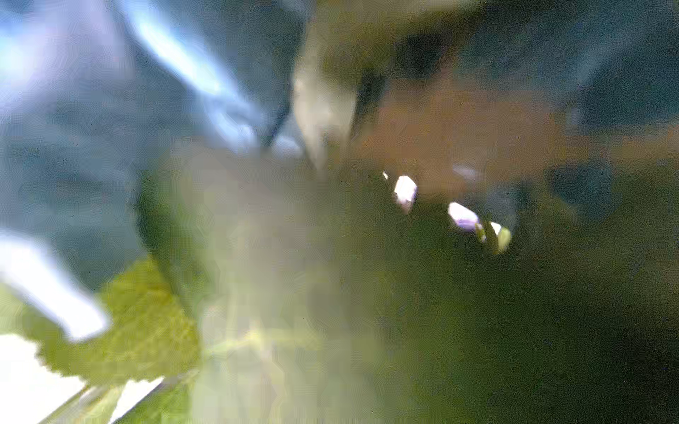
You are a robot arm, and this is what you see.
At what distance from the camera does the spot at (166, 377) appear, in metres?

0.074 m

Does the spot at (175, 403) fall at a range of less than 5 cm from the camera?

no

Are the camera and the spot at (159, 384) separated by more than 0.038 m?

yes

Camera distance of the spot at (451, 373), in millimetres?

60 mm

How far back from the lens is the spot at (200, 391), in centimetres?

7.6 cm

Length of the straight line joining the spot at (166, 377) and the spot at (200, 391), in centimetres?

1.1 cm

